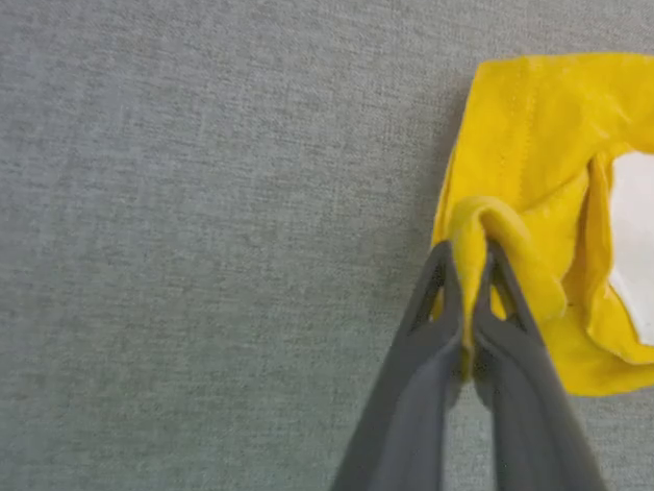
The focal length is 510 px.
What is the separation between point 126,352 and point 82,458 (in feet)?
0.078

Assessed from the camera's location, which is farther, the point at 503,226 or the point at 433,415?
the point at 503,226

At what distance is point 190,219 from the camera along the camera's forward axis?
0.134 meters

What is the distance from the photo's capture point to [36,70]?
13.4cm

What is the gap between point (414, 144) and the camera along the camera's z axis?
14.5cm

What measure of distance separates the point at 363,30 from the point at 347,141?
3.5 cm

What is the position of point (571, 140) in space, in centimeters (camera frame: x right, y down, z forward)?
(6.5, -2.9, 12.6)

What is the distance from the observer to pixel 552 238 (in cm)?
12.7

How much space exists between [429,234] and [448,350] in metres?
0.071

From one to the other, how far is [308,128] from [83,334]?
0.235 feet

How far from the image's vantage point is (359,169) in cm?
14.1

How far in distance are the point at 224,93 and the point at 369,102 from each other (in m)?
0.038

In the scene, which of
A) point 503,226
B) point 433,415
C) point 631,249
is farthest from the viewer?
point 631,249

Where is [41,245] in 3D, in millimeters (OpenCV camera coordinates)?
(-62, 0, 129)

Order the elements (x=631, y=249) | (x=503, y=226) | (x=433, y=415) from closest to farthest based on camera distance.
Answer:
(x=433, y=415)
(x=503, y=226)
(x=631, y=249)

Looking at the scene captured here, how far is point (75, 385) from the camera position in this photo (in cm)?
12.7

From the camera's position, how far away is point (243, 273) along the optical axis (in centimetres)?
13.4

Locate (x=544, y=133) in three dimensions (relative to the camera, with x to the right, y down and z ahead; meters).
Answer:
(0.058, -0.031, 0.129)

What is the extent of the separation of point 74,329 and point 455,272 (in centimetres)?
8.8

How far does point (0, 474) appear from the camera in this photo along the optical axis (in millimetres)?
124

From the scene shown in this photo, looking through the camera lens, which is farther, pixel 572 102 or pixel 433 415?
pixel 572 102

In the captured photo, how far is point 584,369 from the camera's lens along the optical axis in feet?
0.444

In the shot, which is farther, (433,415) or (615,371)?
(615,371)
